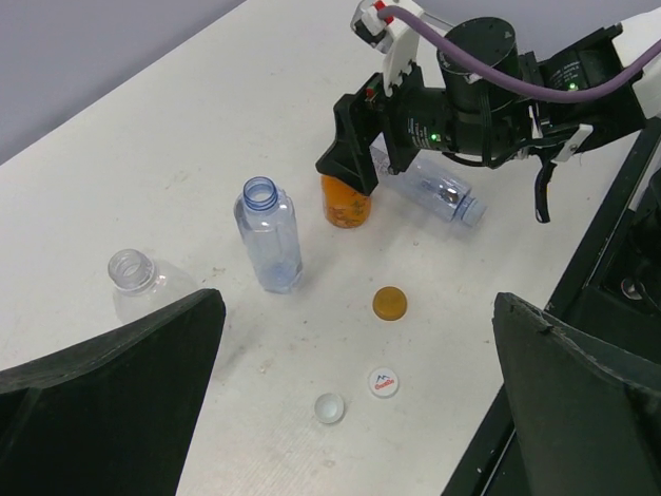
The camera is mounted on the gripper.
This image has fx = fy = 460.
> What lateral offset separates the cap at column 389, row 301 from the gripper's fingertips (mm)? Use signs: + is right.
22
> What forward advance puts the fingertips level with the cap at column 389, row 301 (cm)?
21.3
